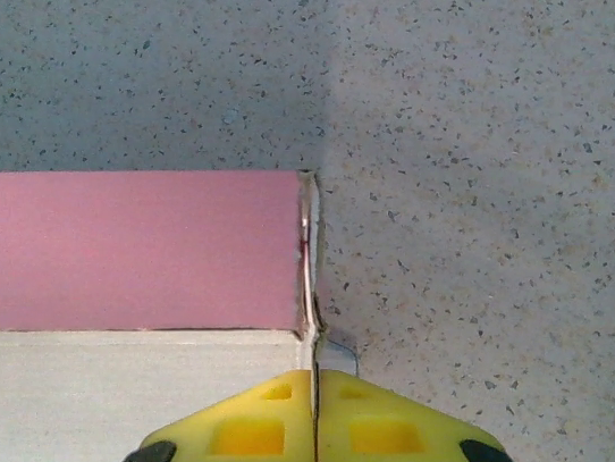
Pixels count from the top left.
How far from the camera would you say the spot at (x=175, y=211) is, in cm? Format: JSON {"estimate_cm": 7.5}
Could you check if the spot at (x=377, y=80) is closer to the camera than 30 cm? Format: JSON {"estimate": true}
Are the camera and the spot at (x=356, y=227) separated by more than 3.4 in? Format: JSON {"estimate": true}
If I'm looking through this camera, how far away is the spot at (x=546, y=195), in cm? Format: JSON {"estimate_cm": 19.5}
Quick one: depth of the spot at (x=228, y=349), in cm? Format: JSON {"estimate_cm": 19.6}
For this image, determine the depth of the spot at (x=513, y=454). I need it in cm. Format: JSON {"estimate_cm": 17.6}
